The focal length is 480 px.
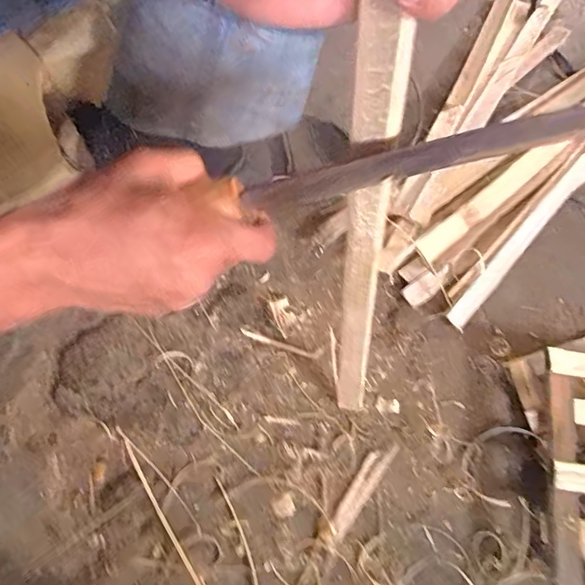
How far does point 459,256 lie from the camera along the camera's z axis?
51.3 cm

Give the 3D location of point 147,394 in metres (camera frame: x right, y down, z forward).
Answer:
(-0.141, 0.099, 0.469)

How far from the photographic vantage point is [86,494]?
1.477 ft

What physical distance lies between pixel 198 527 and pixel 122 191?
33.0 cm

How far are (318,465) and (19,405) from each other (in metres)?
0.29

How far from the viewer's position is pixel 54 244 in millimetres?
224

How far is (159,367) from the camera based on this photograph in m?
0.48

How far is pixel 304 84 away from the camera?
42.1 cm

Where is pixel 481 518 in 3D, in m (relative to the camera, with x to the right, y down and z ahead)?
(0.176, 0.210, 0.449)

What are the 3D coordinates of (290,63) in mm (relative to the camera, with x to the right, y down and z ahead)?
(-1, -186, 393)

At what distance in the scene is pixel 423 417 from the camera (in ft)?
1.56

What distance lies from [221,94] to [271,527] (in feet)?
1.25

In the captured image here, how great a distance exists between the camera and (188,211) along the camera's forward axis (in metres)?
0.24

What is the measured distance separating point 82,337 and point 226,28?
319 millimetres

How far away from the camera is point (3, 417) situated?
1.511 feet

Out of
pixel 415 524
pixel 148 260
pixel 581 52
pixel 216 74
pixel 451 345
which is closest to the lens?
pixel 148 260

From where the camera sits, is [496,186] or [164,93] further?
[496,186]

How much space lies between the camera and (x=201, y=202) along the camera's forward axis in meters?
0.25

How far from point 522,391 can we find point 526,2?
49.4 centimetres

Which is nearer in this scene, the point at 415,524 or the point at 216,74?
the point at 216,74

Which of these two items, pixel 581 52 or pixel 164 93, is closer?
pixel 164 93

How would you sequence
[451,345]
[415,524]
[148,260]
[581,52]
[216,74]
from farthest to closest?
[581,52]
[451,345]
[415,524]
[216,74]
[148,260]

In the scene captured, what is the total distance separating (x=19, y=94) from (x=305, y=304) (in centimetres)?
31.5
